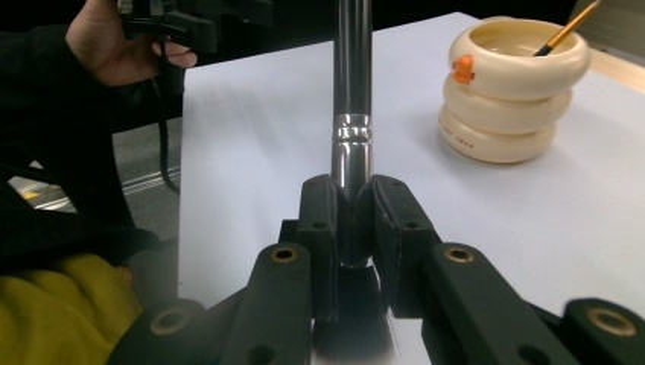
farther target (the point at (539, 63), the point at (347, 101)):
The point at (539, 63)
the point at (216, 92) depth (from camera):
18.4 inches
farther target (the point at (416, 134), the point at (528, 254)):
The point at (416, 134)
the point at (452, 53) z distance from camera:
10.9 inches
